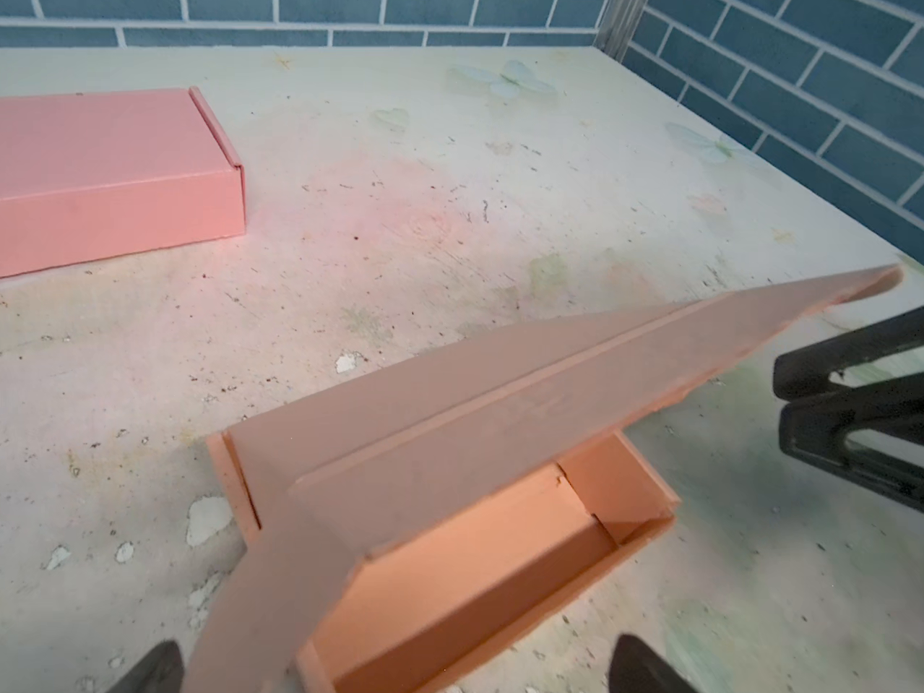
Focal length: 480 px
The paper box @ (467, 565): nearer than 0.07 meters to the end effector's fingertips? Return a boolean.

false

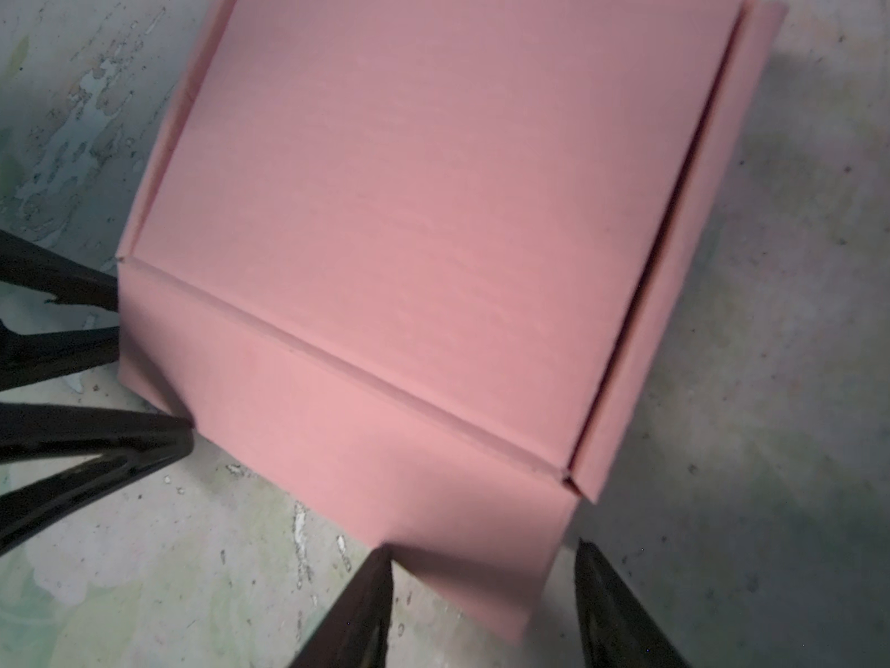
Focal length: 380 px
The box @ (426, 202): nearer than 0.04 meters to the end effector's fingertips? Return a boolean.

false

